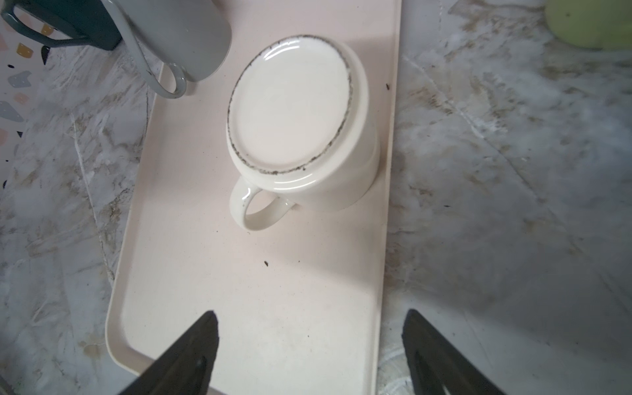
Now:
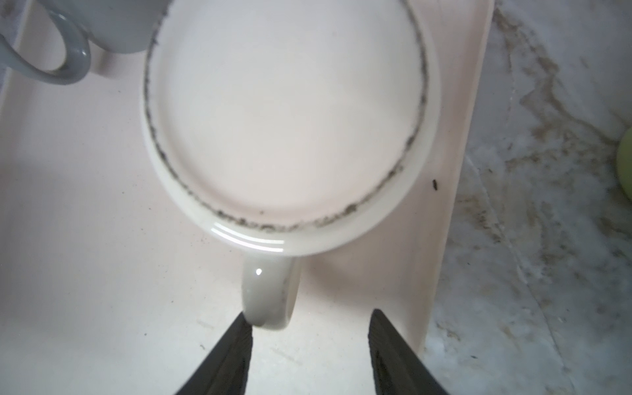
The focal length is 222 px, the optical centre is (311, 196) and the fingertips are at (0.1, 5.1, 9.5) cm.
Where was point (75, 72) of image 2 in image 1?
[180, 91]
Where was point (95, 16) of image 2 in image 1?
[187, 61]
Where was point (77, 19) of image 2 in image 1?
[180, 64]
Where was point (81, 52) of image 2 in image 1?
[182, 80]
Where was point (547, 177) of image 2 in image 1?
[483, 54]
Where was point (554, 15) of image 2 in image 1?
out of view
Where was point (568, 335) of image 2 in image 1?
[536, 170]
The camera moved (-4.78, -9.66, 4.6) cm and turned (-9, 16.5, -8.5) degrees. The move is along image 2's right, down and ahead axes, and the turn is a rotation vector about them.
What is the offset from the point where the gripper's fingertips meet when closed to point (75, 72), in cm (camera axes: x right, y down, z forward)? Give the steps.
Match in image 1: (180, 91)
Lens distortion: small
With the camera's turn undone = (180, 91) rotated by (9, -16.5, 8.5) degrees = (77, -25)
Parallax in y = -25 - 72 = -97 px
Pixels from centre = -25 - 196 = -221 px
Depth = (focal length * move down - pixels from centre * move ahead) / parallax = (222 * (-9.66) - (-221) * 4.6) / (-97) = (-2144.52 - (-1016.6)) / (-97) = -1127.92 / (-97) = 11.6 cm
Right of the camera ≈ -12.4 cm
Down from the camera ≈ -6.1 cm
Offset = (right, down, depth) - fingertips = (-12.4, -6.1, 11.6) - (0.1, 5.1, 9.5) = (-12.5, -11.2, 2.1) cm
Would closing now pinch that exact spot? no
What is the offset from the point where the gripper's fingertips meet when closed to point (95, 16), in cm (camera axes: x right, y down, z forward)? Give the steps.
Match in image 1: (187, 61)
Lens distortion: small
With the camera's turn undone = (187, 61) rotated by (9, -16.5, 8.5) degrees = (90, -69)
Parallax in y = -69 - 16 = -85 px
Pixels from centre = -69 - 196 = -265 px
Depth = (focal length * move down - pixels from centre * move ahead) / parallax = (222 * (-9.66) - (-265) * 4.6) / (-85) = (-2144.52 - (-1219)) / (-85) = -925.52 / (-85) = 10.9 cm
Right of the camera ≈ -10.7 cm
Down from the camera ≈ -8.3 cm
Offset = (right, down, depth) - fingertips = (-10.7, -8.3, 10.9) - (0.1, 5.1, 9.5) = (-10.8, -13.4, 1.4) cm
Would closing now pinch that exact spot? no
